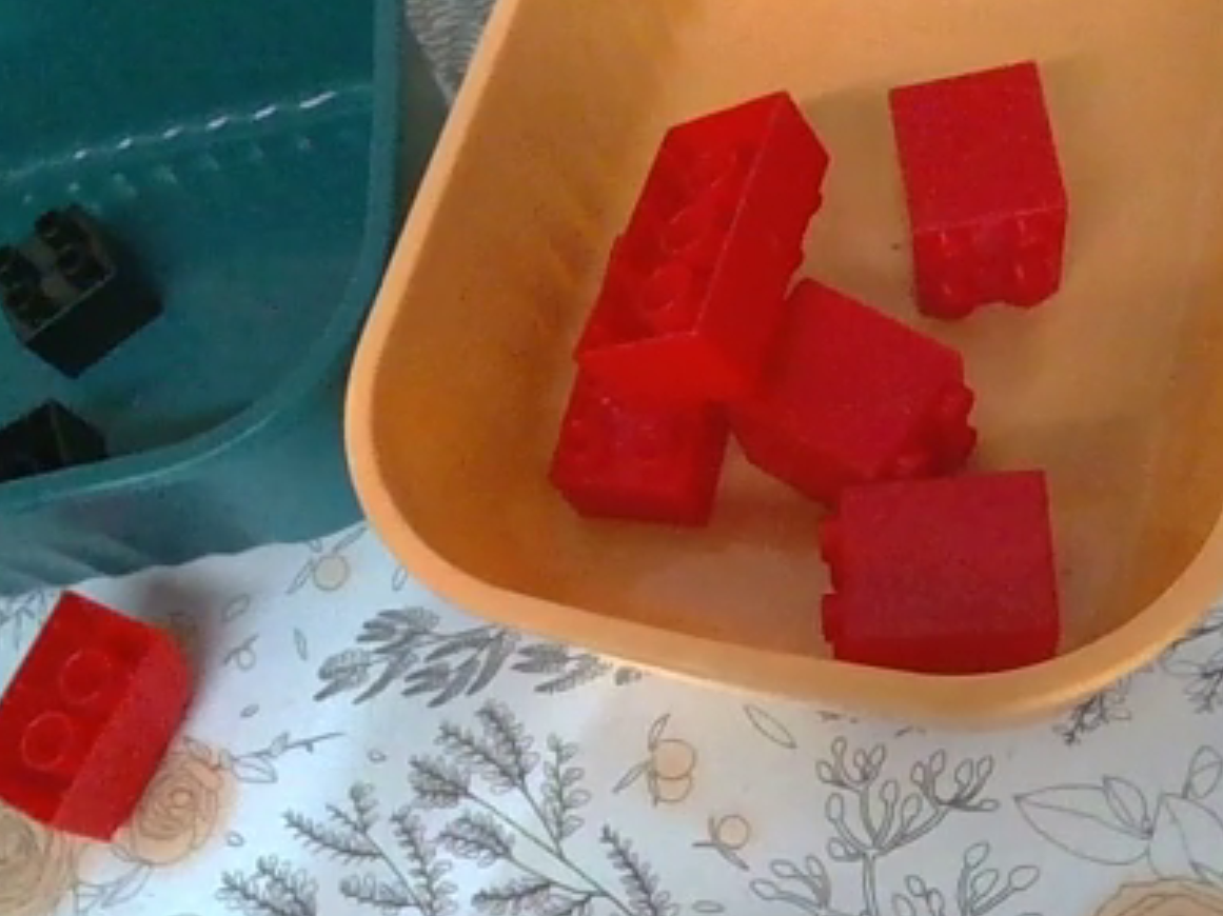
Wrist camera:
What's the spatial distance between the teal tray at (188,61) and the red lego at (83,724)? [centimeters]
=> ~18.5 centimeters.
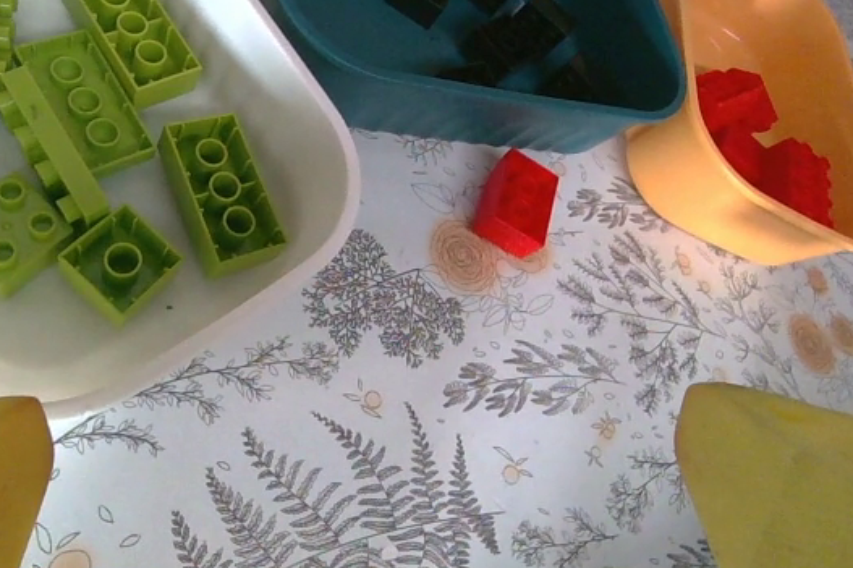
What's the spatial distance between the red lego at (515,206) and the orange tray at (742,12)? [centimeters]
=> ~33.3 centimeters.
